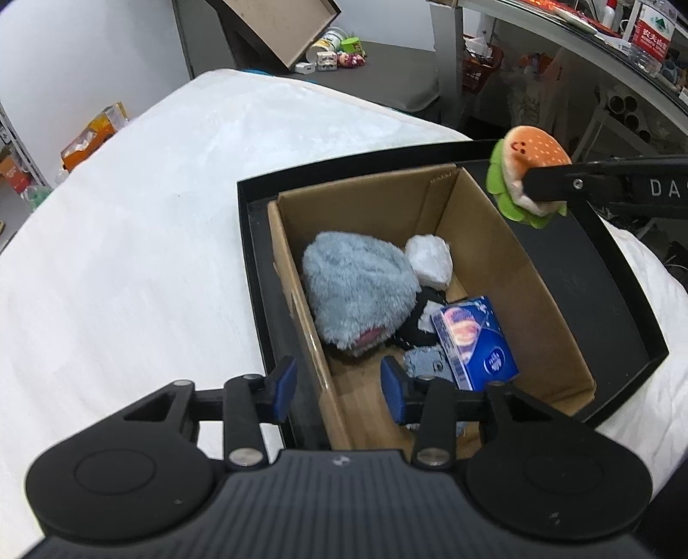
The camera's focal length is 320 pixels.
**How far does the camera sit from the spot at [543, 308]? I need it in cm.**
18.3 cm.

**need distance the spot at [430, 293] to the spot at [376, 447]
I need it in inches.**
5.1 in.

